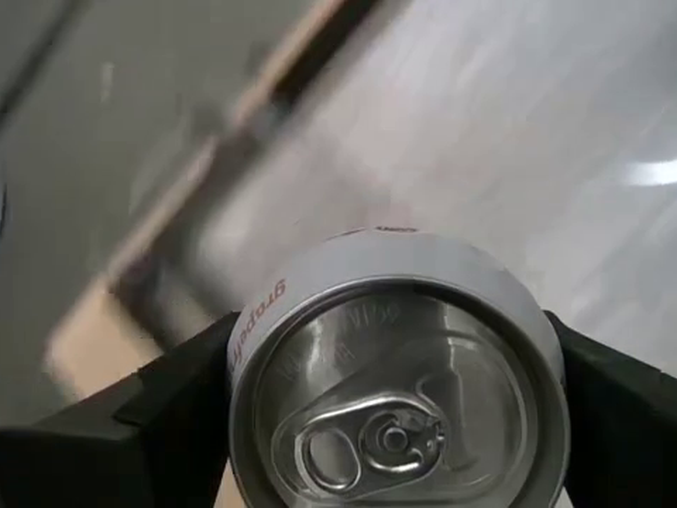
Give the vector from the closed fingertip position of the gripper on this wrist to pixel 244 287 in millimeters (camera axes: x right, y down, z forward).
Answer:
(-96, 10, 299)

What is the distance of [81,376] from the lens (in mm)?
472

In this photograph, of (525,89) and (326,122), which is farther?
(326,122)

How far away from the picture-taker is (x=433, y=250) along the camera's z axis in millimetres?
83

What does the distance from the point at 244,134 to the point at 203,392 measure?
0.363 m

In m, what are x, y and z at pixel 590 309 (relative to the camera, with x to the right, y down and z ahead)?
(0.183, 0.041, 0.326)

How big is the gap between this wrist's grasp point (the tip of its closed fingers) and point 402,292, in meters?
0.036

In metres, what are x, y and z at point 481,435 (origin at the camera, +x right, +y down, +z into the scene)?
(0.024, 0.031, 0.076)

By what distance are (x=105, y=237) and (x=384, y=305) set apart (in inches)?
18.18

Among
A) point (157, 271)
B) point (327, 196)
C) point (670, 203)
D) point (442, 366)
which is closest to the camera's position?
point (442, 366)

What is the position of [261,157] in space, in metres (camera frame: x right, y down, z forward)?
(-0.068, -0.085, 0.407)

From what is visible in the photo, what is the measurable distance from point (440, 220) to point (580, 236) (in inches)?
4.01

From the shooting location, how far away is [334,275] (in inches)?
3.05

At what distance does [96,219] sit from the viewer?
47.2cm

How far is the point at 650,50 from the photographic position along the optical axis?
316 mm

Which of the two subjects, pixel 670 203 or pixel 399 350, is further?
pixel 670 203

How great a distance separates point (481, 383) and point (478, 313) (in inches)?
0.45

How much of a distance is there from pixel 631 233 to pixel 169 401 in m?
0.345

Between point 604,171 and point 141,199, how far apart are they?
405 mm

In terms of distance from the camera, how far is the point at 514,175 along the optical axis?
0.343 meters

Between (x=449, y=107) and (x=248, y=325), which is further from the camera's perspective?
(x=449, y=107)

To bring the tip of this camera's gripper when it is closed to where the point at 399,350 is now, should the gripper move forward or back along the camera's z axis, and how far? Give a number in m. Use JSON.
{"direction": "back", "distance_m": 0.034}

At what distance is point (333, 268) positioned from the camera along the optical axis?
80 millimetres

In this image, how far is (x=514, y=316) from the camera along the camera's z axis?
7.5cm

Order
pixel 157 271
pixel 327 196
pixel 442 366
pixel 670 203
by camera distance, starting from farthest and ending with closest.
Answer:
pixel 157 271 → pixel 327 196 → pixel 670 203 → pixel 442 366

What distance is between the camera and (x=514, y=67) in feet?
1.130

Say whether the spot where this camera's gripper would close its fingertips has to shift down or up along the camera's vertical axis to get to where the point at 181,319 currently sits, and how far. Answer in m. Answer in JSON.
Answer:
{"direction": "down", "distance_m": 0.041}
